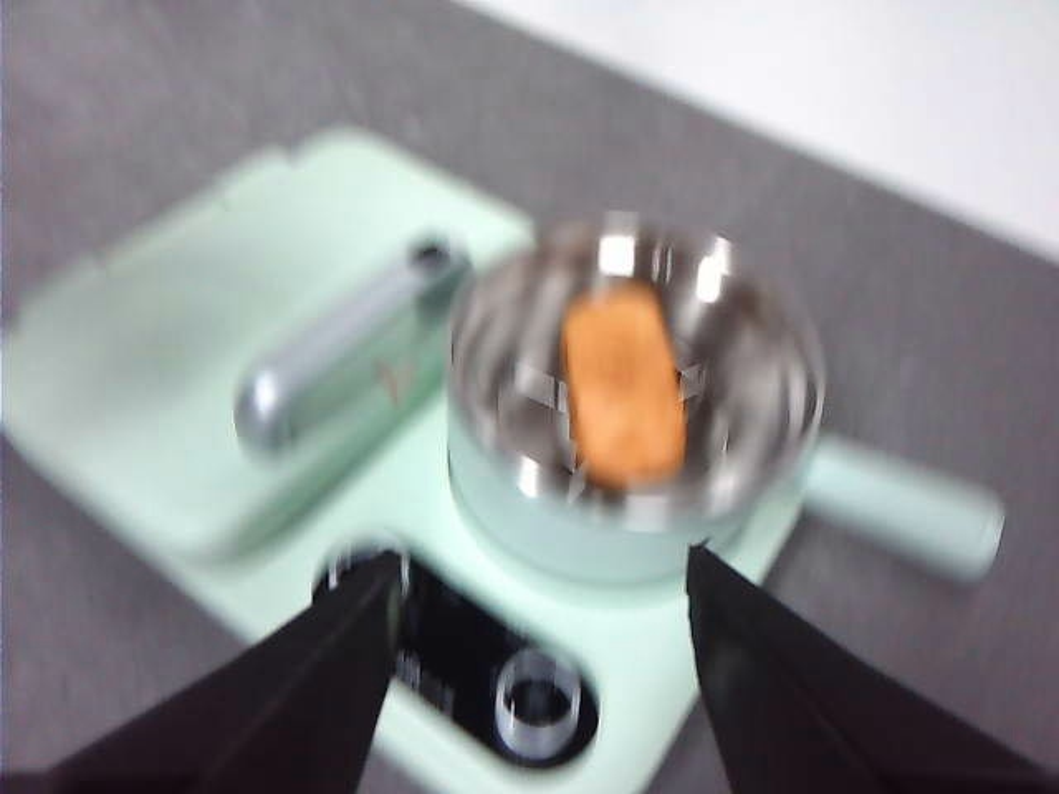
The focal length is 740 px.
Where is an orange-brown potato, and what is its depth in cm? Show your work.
Location: (622, 387)
Opposite edges: (568, 396), (677, 376)
Size in the image = √((677 - 568)² + (396 - 376)²) = 111 px
True size ≈ 4.7 cm
Depth = focal length · true size / size in the image = 740 · 4.7 / 111 = 31.3 cm
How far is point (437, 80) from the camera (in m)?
0.660
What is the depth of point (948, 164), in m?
0.594
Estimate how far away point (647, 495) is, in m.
0.278
